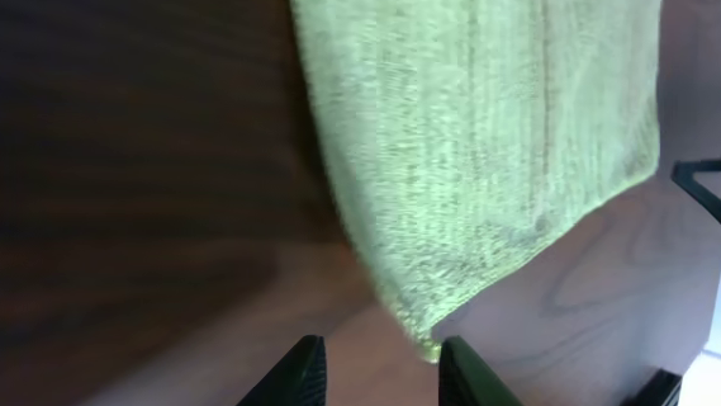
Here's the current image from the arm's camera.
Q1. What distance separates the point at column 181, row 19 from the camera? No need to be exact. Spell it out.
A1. nine centimetres

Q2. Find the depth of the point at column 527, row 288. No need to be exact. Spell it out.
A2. twenty-two centimetres

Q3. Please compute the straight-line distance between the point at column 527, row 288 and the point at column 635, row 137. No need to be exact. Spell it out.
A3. fifteen centimetres

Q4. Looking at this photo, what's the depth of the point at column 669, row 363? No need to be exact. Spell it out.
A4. fifty-three centimetres

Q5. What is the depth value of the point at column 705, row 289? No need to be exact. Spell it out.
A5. sixty-three centimetres

